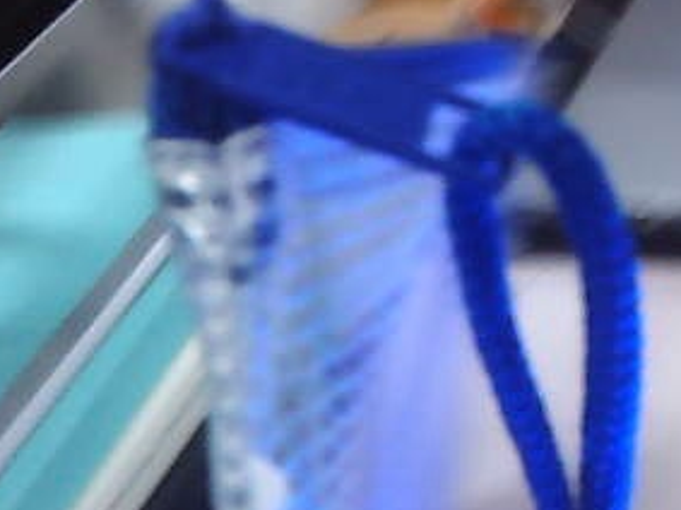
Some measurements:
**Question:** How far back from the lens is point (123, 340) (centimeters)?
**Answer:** roughly 43.0 cm

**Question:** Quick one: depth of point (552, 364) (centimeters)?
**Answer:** roughly 47.1 cm

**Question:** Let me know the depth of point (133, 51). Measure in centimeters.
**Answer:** roughly 74.6 cm

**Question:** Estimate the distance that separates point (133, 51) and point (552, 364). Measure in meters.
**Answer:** roughly 0.402 m

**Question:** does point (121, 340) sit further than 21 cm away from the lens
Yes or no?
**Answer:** yes

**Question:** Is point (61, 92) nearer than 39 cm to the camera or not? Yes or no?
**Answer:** no

